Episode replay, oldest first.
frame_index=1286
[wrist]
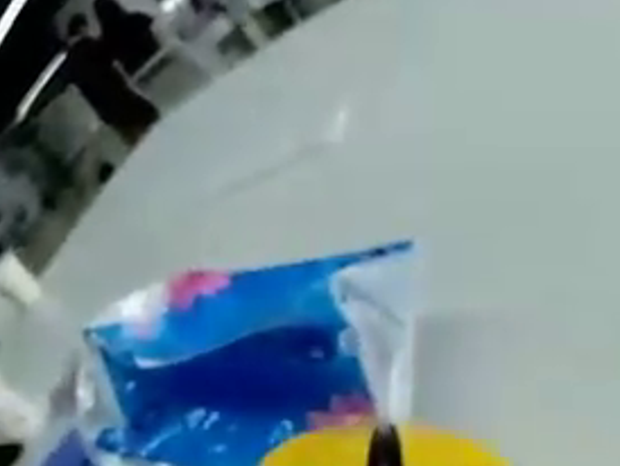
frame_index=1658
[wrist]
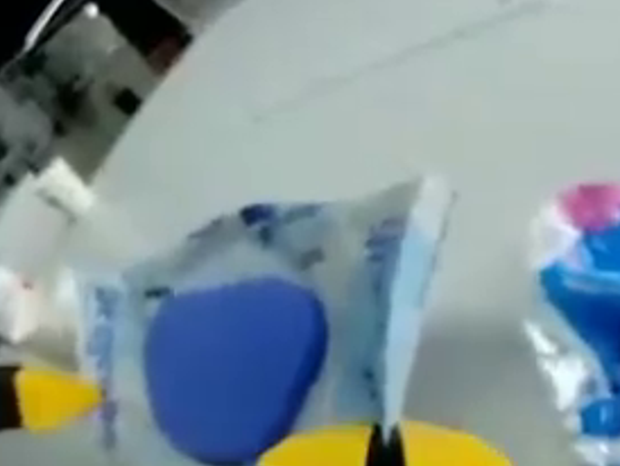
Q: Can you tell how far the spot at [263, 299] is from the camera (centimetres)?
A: 17.9 cm
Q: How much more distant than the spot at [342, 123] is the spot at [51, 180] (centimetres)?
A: 29.8 cm
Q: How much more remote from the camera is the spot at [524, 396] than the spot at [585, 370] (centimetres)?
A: 2.7 cm
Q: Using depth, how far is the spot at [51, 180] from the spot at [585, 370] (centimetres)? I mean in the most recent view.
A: 70.9 cm
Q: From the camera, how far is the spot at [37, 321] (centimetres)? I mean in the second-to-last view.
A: 63.8 cm
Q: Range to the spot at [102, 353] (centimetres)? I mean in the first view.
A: 18.9 cm
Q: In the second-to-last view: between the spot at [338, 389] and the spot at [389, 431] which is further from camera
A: the spot at [338, 389]
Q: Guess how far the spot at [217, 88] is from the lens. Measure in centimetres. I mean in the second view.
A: 61.5 cm
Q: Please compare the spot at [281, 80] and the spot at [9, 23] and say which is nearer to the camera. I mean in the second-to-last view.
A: the spot at [281, 80]
